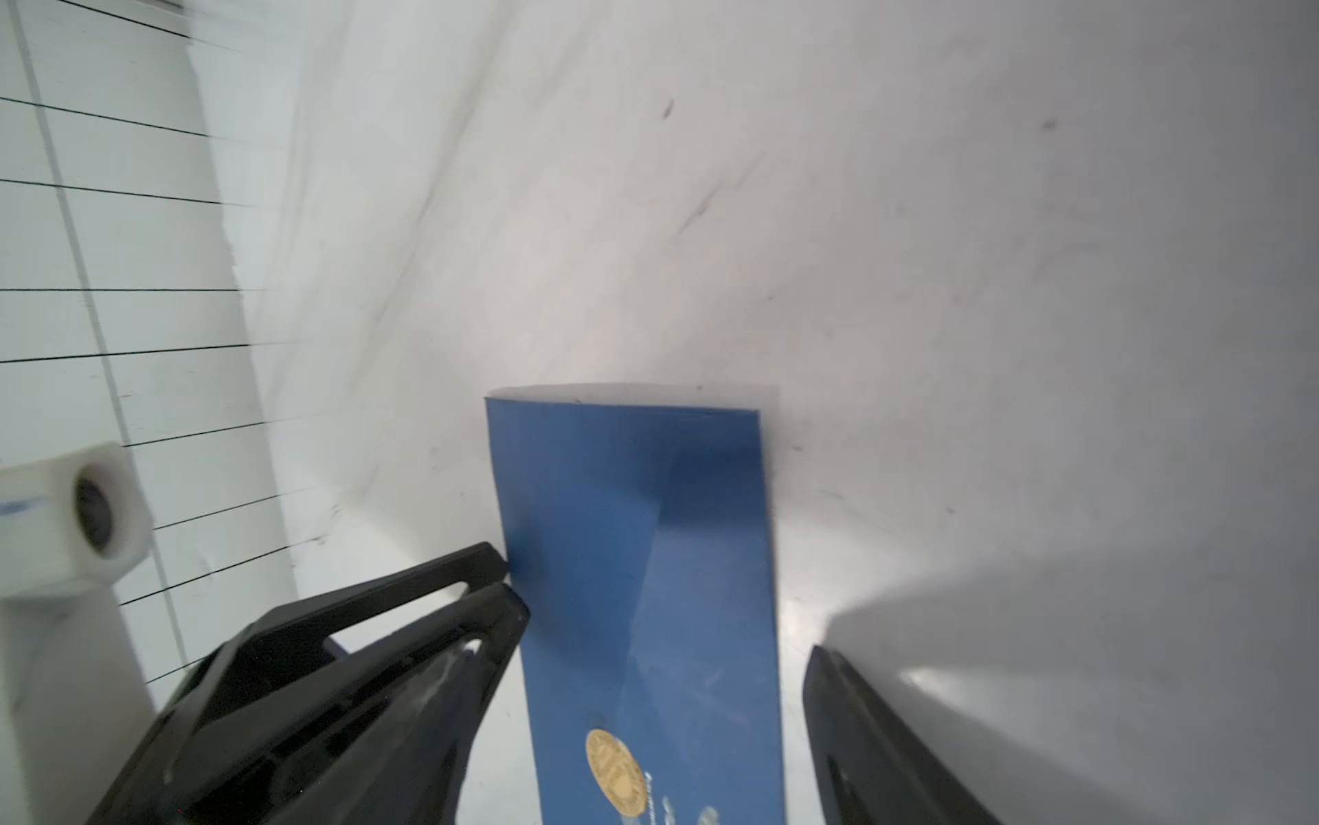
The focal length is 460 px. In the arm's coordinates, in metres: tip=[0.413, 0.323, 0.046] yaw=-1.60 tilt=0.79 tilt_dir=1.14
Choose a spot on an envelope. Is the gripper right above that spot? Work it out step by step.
Envelope: at (634, 508)
Where the gripper would land: (720, 615)
Gap right in the image ≈ -0.028 m
Gap up in the image ≈ 0.019 m
Image right, in the arm's axes = (cos(yaw), sin(yaw)) = (cos(-1.60), sin(-1.60)) = (-0.029, -1.000)
Image up, in the arm's axes = (-sin(yaw), cos(yaw)) = (1.000, -0.029)
Move = gap right * image right + gap up * image up = -0.028 * (-0.029, -1.000) + 0.019 * (1.000, -0.029) = (0.020, 0.027) m
Goal = tip + move = (0.413, 0.323) + (0.020, 0.027) = (0.433, 0.350) m
Distance to move = sqrt(0.020^2 + 0.027^2) = 0.034 m
Lined up (within 0.02 m)? 0.034 >= 0.02, so no
